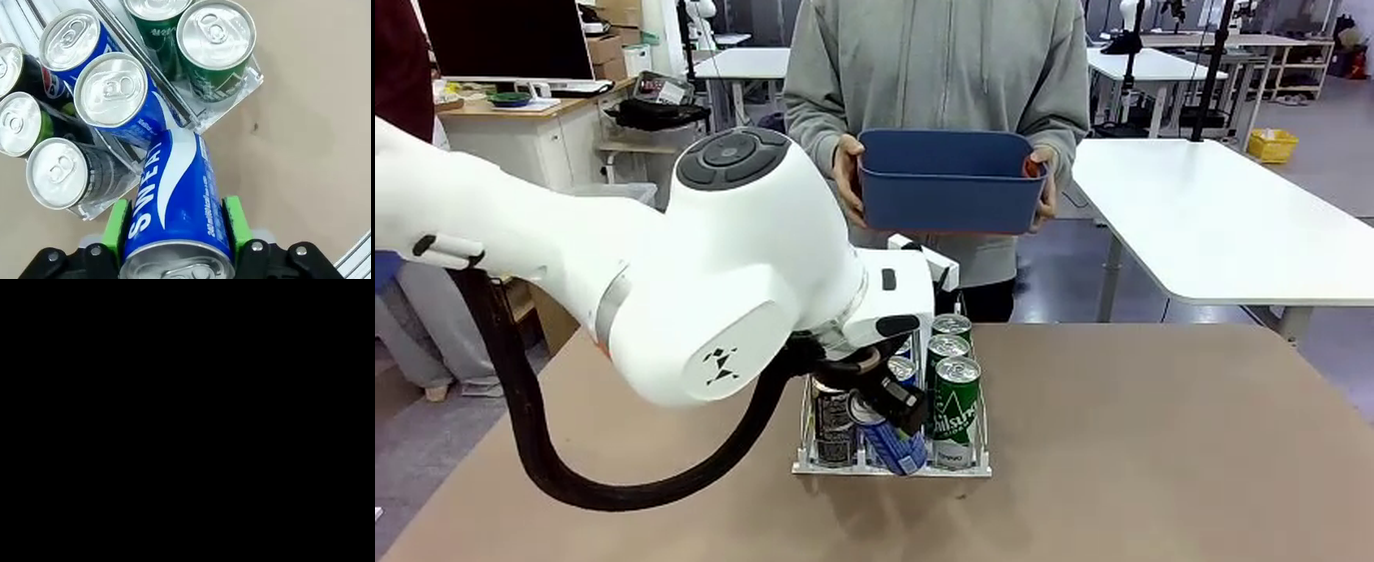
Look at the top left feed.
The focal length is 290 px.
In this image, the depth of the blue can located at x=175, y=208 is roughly 4.8 inches.
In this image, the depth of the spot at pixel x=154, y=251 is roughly 4.1 inches.
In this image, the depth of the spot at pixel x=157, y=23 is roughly 7.5 inches.
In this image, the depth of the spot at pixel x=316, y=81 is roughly 12.3 inches.
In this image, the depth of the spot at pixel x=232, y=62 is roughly 7.1 inches.
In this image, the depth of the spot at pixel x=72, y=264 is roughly 3.9 inches.
